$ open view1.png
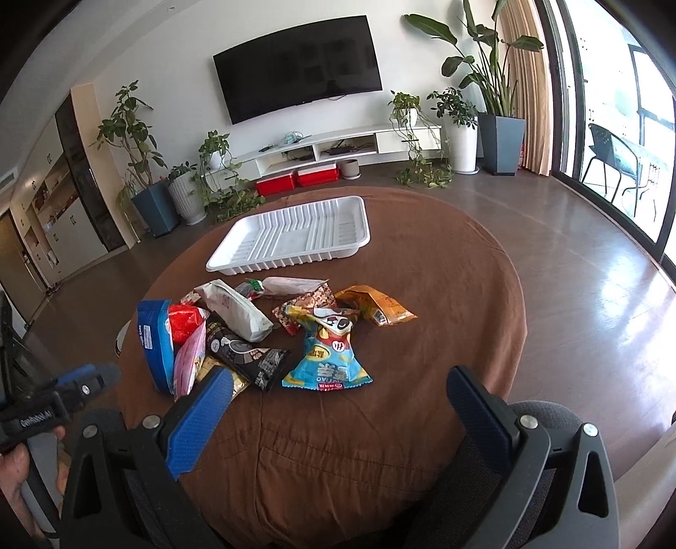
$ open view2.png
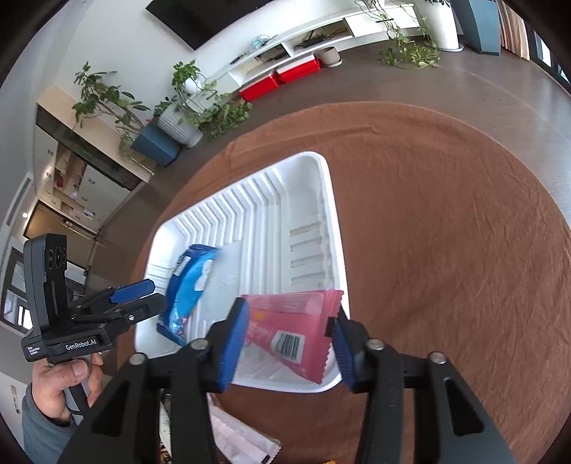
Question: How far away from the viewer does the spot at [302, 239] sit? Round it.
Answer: roughly 7 inches

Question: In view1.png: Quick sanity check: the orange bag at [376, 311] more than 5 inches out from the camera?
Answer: yes

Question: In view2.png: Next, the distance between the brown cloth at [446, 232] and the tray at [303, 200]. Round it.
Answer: roughly 5 inches

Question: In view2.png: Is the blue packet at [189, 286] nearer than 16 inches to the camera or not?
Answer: yes

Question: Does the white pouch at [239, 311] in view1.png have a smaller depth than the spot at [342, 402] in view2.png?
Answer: no

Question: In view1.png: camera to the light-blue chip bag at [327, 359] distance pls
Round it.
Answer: roughly 8 inches

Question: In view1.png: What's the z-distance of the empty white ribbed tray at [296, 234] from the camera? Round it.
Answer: roughly 18 inches

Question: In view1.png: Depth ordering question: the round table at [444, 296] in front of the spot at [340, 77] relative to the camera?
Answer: yes

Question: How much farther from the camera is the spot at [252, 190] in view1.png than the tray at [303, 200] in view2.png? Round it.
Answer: 79 inches

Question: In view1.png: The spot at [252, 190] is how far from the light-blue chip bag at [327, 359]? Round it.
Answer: roughly 94 inches

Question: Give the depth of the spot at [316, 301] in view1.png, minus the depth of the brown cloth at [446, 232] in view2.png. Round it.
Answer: 6 inches

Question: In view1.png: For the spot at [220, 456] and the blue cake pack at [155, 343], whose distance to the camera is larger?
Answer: the blue cake pack at [155, 343]

